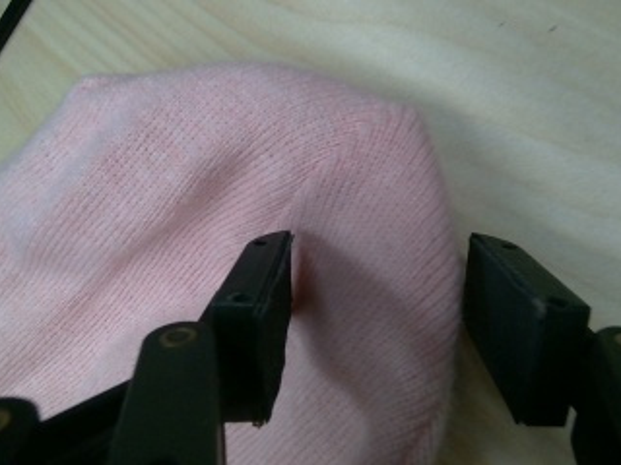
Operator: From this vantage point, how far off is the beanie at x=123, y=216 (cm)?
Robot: 11.7cm
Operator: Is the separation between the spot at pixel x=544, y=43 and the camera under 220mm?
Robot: Yes
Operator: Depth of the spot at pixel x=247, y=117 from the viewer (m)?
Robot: 0.102m
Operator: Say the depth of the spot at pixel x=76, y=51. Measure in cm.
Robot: 17.9cm
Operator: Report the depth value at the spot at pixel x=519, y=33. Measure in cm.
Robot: 12.0cm
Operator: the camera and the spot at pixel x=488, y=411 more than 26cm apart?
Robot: No
